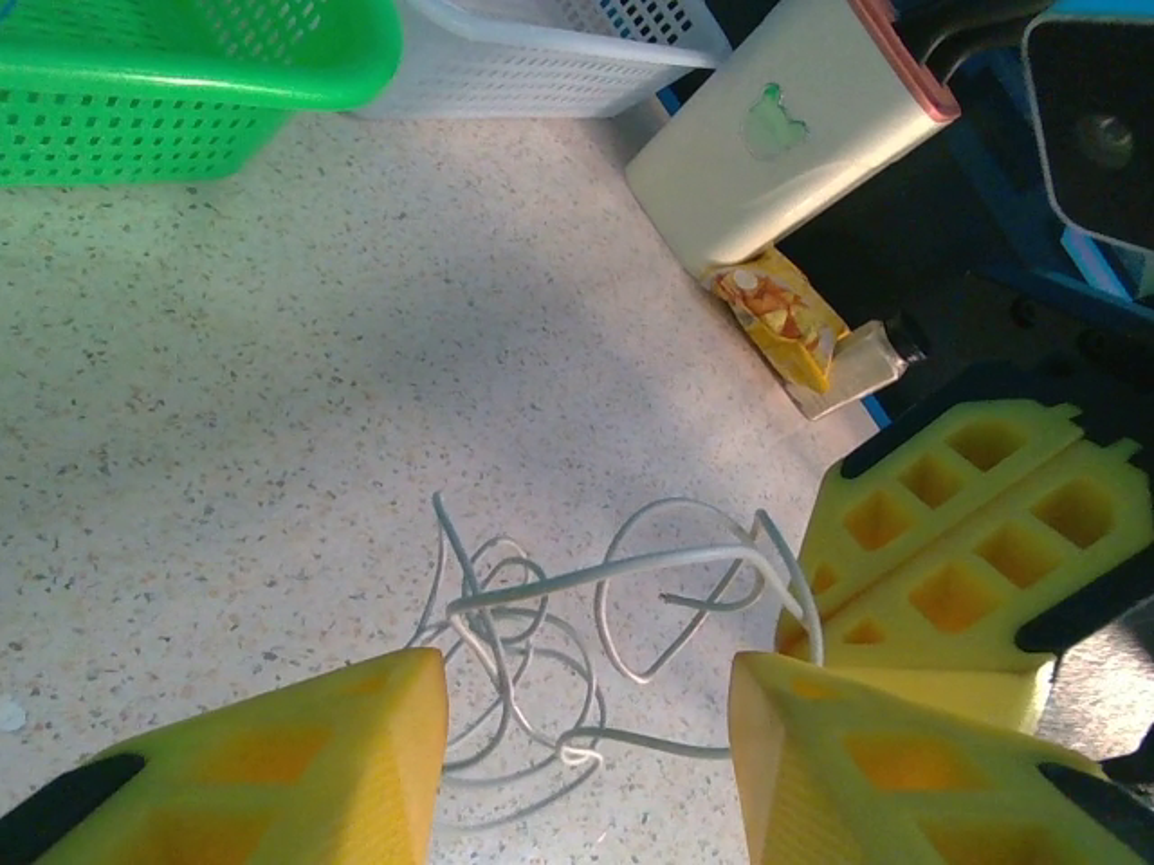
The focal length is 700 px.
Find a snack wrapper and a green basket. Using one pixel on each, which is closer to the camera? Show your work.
Snack wrapper: pixel (787, 319), depth ≈ 54.7 cm
Green basket: pixel (121, 91), depth ≈ 20.2 cm
Compare the depths: 20.2 < 54.7
Closer to the camera: green basket
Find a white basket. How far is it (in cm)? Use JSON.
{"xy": [482, 58], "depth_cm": 36.6}
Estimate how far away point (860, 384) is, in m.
0.546
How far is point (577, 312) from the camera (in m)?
0.451
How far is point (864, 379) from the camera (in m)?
0.542
